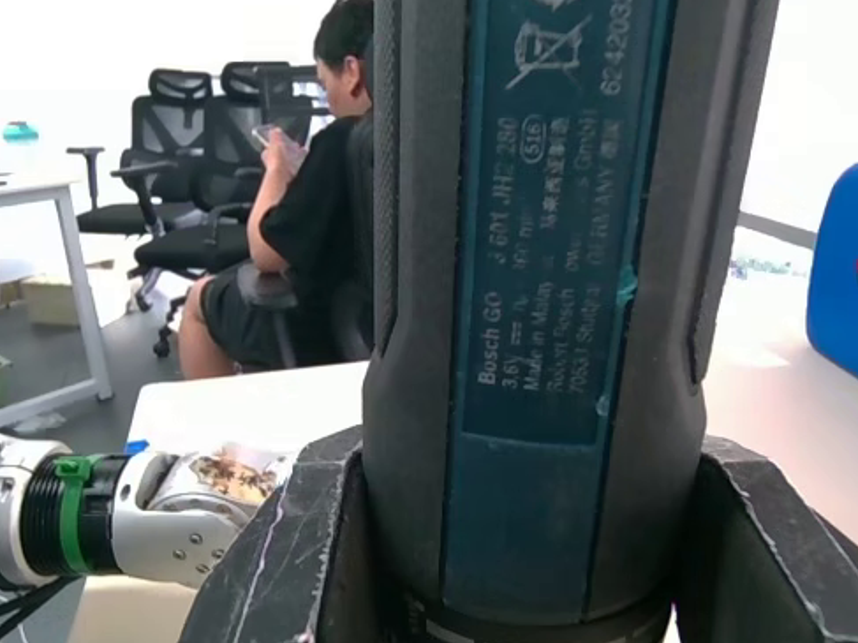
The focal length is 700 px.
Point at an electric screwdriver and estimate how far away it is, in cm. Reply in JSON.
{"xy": [568, 94], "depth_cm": 5.6}
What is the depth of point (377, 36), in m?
0.062
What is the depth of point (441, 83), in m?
0.058
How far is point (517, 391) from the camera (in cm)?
6.2
